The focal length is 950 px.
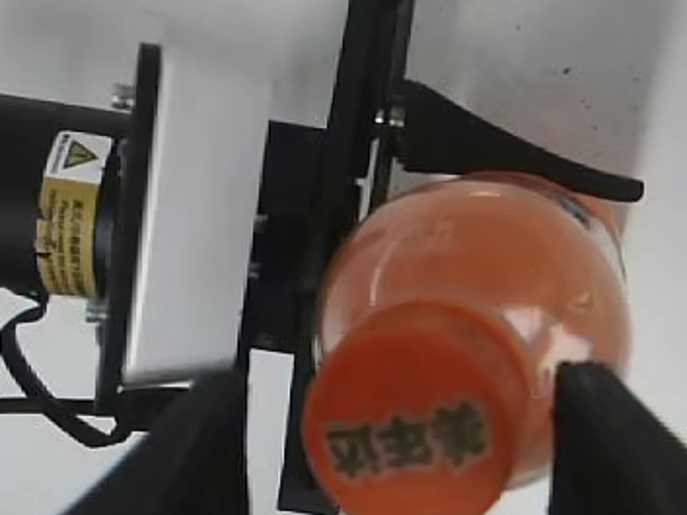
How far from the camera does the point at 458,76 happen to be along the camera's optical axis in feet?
1.172

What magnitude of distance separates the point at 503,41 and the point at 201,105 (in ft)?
0.655

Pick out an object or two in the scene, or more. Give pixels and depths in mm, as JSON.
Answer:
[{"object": "bottle", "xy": [543, 263], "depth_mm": 151}, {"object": "cap", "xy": [411, 432], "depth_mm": 119}]

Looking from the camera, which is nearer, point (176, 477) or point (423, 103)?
point (176, 477)

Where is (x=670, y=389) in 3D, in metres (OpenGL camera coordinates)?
(0.121, -0.049, -0.348)

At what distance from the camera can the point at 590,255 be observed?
6.42 inches

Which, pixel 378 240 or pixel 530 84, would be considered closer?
pixel 378 240

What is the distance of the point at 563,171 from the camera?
10.07 inches

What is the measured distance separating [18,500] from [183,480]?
1.227 feet

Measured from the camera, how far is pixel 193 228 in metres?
0.180

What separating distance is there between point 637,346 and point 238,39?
0.641 ft

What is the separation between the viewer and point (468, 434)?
117 millimetres

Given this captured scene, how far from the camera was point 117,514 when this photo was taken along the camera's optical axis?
8.6 cm

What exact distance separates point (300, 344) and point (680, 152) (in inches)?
6.62

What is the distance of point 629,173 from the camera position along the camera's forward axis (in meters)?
0.343

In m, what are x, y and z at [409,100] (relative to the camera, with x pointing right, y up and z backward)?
(0.017, 0.042, -0.250)

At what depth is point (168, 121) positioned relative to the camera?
0.176 m

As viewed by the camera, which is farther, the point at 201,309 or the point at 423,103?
the point at 423,103
